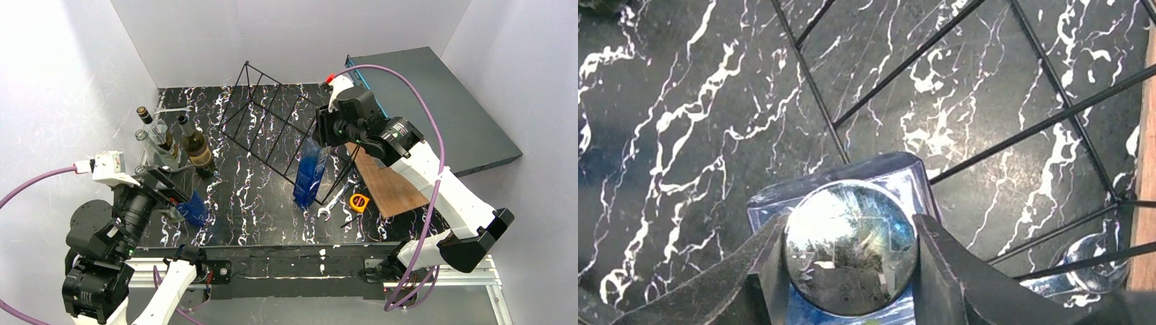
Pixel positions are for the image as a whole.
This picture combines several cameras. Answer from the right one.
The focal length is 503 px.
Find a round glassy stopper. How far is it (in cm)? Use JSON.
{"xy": [848, 245], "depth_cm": 12.1}
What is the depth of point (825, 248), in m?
0.12
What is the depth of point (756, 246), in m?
0.11
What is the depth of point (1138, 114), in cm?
41.8
